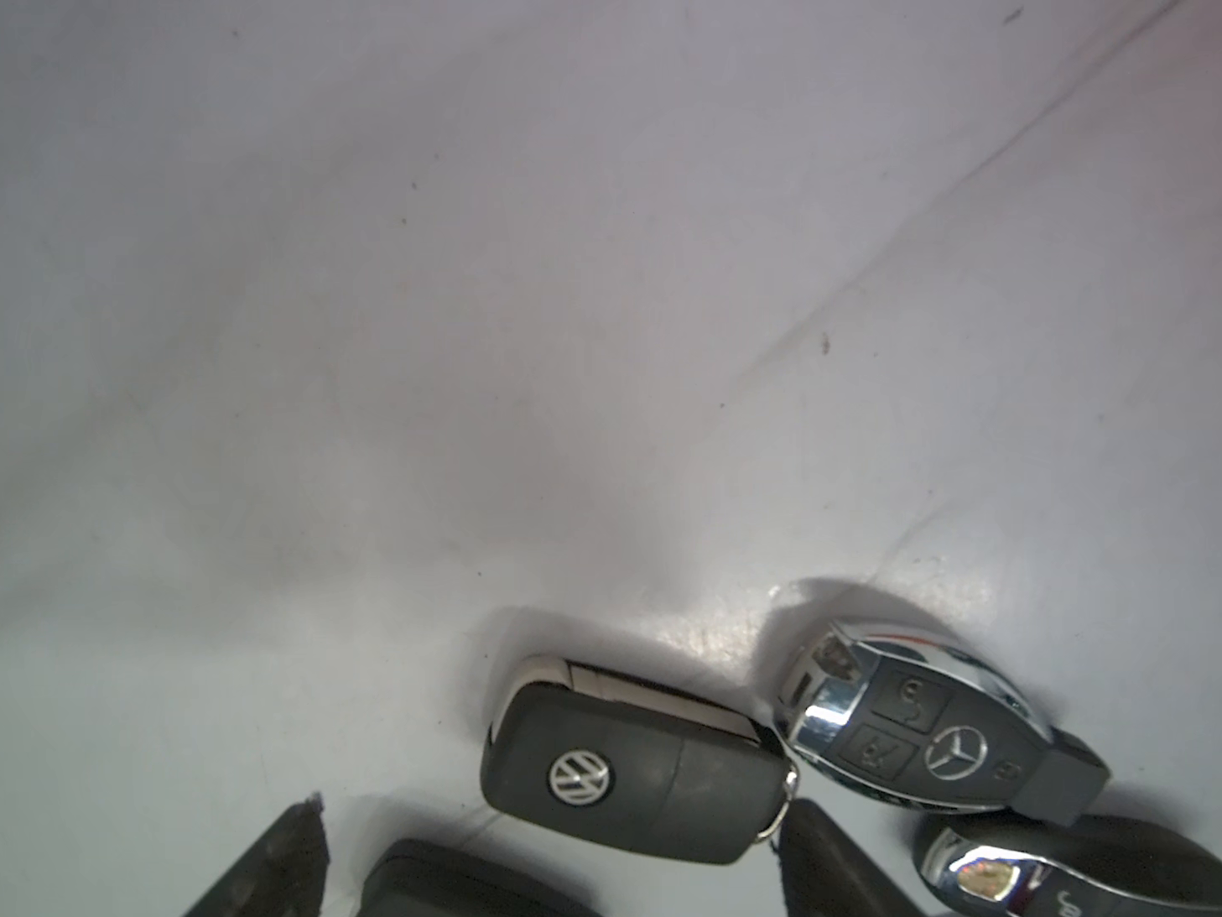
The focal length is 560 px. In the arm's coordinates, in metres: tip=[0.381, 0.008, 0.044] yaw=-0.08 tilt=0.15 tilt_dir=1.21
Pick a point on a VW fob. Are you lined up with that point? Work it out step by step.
VW fob: pixel (632, 773)
Spot straight below the gripper: (532, 742)
Error right in the picture ~ 0.021 m
Error up in the picture ~ -0.009 m
Picture right, in the arm's axes = (cos(yaw), sin(yaw)) = (cos(-0.08), sin(-0.08)) = (0.997, -0.080)
Picture up, in the arm's axes = (-sin(yaw), cos(yaw)) = (0.080, 0.997)
Move = error right * picture right + error up * picture up = 0.021 * (0.997, -0.080) + (-0.009) * (0.080, 0.997) = (0.020, -0.011) m
New position = tip + move = (0.381, 0.008) + (0.020, -0.011) = (0.401, -0.003) m
Length of the move = sqrt(0.020**2 + (-0.011)**2) = 0.023 m
Lined up (within 0.02 m)? 0.023 >= 0.02, so no
